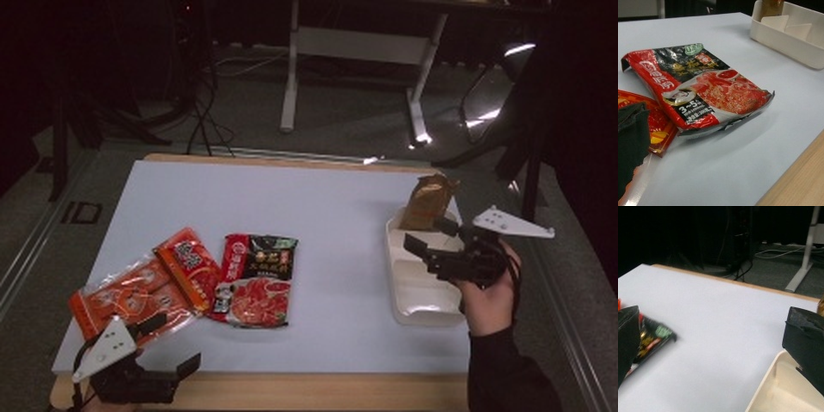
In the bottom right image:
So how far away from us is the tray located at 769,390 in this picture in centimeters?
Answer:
28.2
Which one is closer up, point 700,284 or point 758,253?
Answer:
point 700,284
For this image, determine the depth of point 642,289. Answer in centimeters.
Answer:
55.6
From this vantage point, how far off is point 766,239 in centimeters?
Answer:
224.1
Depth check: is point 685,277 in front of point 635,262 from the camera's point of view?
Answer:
Yep
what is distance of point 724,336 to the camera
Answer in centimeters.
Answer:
38.5
